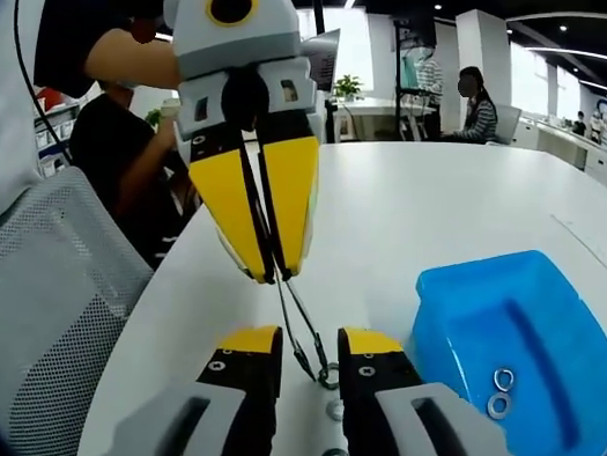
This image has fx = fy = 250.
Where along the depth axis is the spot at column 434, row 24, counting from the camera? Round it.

103 cm

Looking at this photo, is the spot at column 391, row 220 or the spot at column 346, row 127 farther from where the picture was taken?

The spot at column 346, row 127

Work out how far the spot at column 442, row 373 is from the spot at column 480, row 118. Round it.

208 cm

